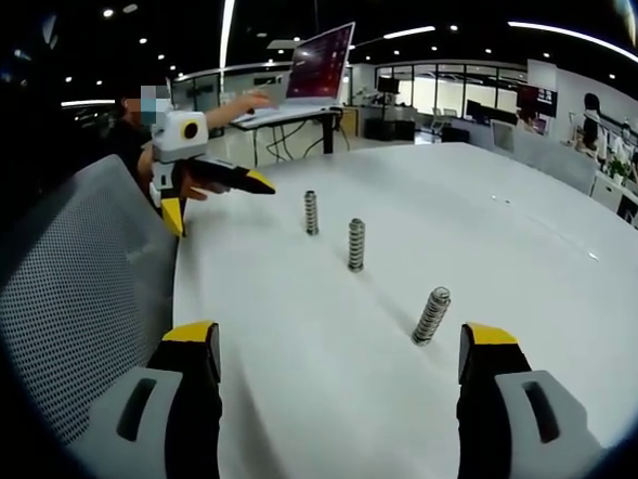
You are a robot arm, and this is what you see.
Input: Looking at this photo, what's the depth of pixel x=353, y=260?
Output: roughly 23.9 centimeters
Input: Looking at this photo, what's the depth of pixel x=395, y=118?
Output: roughly 437.6 centimeters
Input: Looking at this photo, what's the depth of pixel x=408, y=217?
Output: roughly 33.3 centimeters
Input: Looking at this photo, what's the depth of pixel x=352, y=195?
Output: roughly 41.1 centimeters
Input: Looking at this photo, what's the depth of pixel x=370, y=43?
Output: roughly 420.3 centimeters
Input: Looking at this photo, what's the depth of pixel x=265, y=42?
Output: roughly 392.6 centimeters
